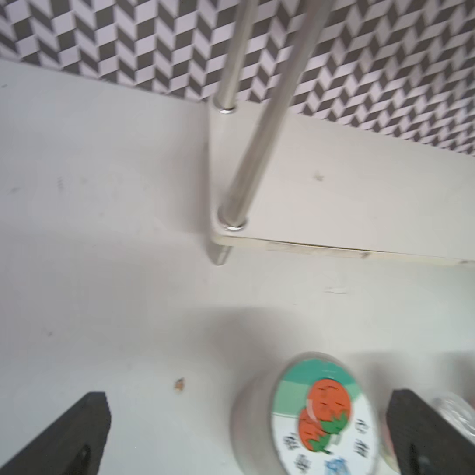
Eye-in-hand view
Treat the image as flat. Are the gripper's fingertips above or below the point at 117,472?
Above.
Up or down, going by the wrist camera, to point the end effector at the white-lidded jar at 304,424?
Down.
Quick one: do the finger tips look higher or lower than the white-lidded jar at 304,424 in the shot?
Higher.
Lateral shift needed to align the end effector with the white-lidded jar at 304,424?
4.3 centimetres to the right.
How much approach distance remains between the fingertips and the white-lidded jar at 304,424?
5.3 centimetres.
